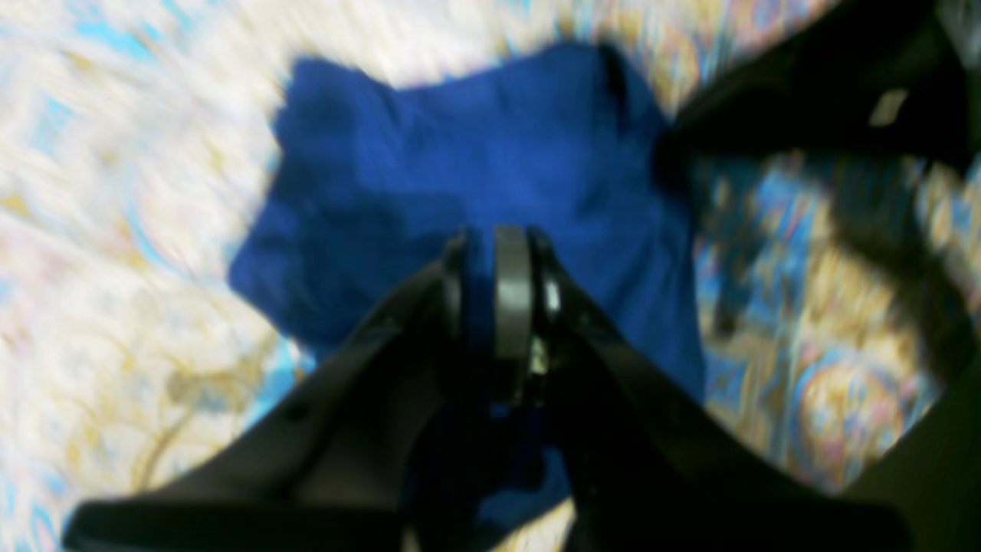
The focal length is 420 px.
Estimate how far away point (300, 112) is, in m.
0.203
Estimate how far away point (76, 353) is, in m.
0.168
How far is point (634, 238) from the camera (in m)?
0.224
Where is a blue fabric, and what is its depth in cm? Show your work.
Location: (512, 146)
Edges: (276, 177), (693, 229)
Size in the image = sqrt((693 - 276)**2 + (229 - 177)**2) = 420 px
Real size ~ 22.3 cm
Distance = focal length * real size / size in the image = 420 * 22.3 / 420 = 22.3 cm
